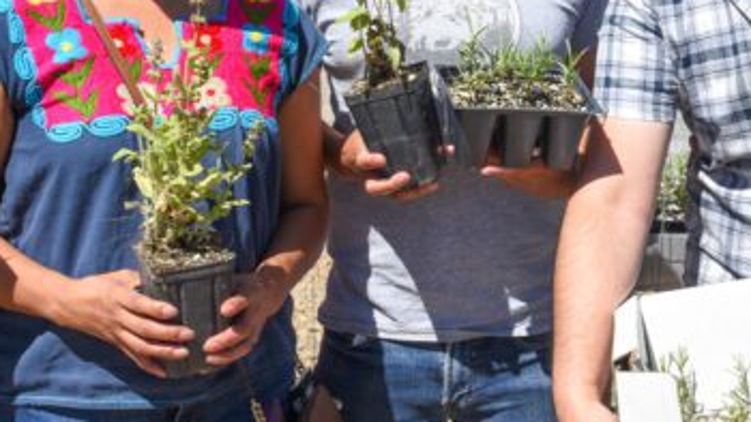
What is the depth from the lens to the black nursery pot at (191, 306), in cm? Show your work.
Edge pixels: (187, 261), (187, 376)
Actual size across the view: about 17.0 cm
Size in the image = 376 - 261 = 115 px
Focal length: about 1320 px
Depth = focal length * actual size / size in the image = 1320 * 17.0 / 115 = 195.1 cm
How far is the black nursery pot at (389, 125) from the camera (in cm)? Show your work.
Edge pixels: (387, 78), (420, 185)
Actual size across the view: about 19.7 cm
Size in the image = sqrt((420 - 387)^2 + (185 - 78)^2) = 112 px
Depth = focal length * actual size / size in the image = 1320 * 19.7 / 112 = 232.2 cm
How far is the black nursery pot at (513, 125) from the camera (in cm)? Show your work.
Edge pixels: (455, 121), (591, 121)
Actual size across the view: about 23.9 cm
Size in the image = 591 - 455 = 136 px
Depth = focal length * actual size / size in the image = 1320 * 23.9 / 136 = 232.0 cm
